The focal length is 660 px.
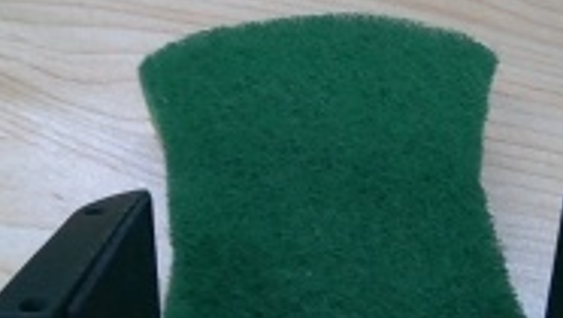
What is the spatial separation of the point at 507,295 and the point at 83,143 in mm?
111

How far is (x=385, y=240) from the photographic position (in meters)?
0.117

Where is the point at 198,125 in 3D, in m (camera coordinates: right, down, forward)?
(-0.017, -0.006, 0.133)

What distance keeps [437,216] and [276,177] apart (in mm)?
31

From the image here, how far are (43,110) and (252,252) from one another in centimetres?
8.2

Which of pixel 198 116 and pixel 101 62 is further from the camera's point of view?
pixel 101 62

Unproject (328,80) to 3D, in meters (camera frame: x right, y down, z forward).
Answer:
(0.010, -0.016, 0.134)

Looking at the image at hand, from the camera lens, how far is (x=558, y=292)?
10.0 cm

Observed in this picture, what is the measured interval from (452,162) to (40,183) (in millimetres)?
97

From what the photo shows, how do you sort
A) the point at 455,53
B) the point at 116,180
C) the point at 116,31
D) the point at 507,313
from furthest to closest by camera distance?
the point at 116,31 → the point at 116,180 → the point at 455,53 → the point at 507,313

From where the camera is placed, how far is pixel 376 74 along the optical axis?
0.441 feet

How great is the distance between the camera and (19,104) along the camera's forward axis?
0.565ft

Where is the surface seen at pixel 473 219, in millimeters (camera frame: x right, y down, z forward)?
(36, 11, 120)

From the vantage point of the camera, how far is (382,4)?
188 millimetres

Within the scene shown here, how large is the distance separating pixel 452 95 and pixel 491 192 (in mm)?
36

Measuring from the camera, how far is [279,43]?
141 millimetres

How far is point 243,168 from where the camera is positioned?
127mm

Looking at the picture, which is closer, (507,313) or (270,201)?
(507,313)

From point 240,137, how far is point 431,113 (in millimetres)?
38

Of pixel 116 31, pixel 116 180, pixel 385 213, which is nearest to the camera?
pixel 385 213

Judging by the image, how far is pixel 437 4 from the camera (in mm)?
188

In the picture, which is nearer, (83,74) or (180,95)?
(180,95)

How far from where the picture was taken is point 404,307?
0.110m
